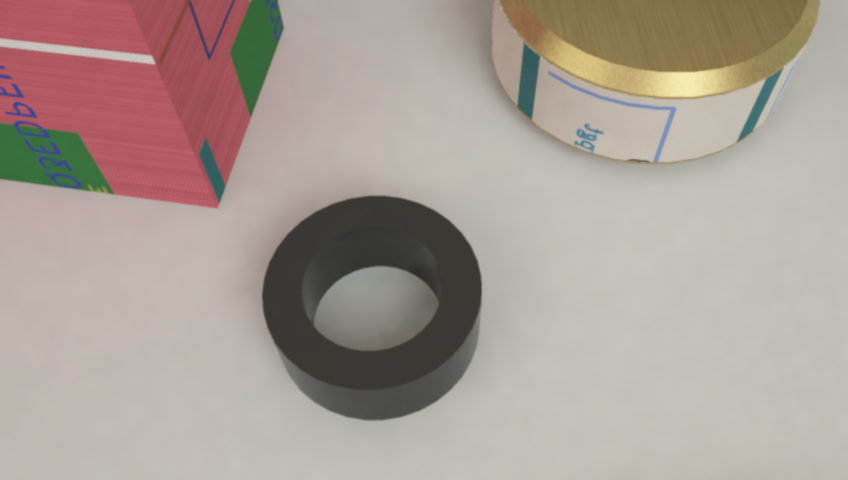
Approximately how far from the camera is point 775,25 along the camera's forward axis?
8.05 inches

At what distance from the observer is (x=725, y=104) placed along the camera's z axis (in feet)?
0.668

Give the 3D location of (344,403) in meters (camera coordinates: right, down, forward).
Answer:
(-0.018, 0.036, 0.183)

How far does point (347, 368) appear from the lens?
17.7 cm

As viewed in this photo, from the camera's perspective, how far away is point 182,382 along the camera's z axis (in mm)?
197

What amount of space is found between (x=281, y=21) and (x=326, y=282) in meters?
0.093

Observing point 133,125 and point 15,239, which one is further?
point 15,239

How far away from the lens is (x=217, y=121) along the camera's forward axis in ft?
0.700

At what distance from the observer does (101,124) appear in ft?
0.648

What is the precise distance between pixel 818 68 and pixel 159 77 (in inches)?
7.32

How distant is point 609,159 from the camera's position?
22.3 centimetres

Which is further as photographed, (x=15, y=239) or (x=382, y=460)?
(x=15, y=239)

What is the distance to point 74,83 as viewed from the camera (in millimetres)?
186

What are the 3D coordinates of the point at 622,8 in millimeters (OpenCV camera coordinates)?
(50, -59, 209)

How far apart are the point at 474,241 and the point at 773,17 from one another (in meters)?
0.093

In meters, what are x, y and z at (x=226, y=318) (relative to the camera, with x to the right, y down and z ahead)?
(-0.049, 0.020, 0.205)

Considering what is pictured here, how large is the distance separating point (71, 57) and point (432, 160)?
9.5 centimetres

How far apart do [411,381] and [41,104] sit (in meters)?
0.109

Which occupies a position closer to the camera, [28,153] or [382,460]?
[382,460]

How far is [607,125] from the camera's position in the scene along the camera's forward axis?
8.34 inches
